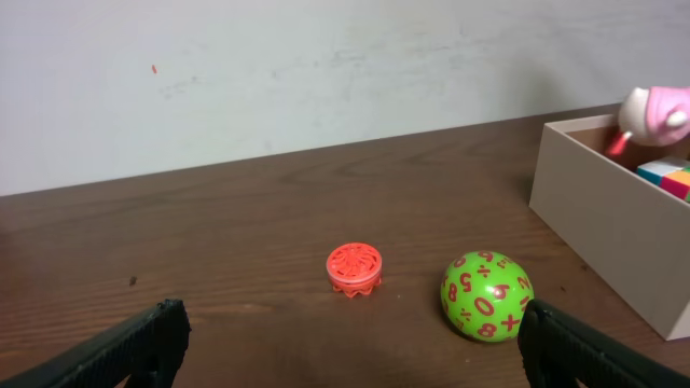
In the horizontal range covered by the orange disc seen at (353, 263) and the multicoloured cube seen at (664, 171), is the orange disc seen at (353, 263) at the left or right end? -> left
If the photo were rotated 180 degrees, which side of the multicoloured cube seen at (664, 171) would the ball seen at (487, 291) be on, left or right? -> right
With scissors working down from the picture's top, which of the multicoloured cube seen at (664, 171) or the ball seen at (487, 291) do they reach first? -> the multicoloured cube
Which direction would be a mistaken instruction for sliding from the orange disc seen at (353, 263) over to the ball seen at (487, 291) in this image, right or left? -> left
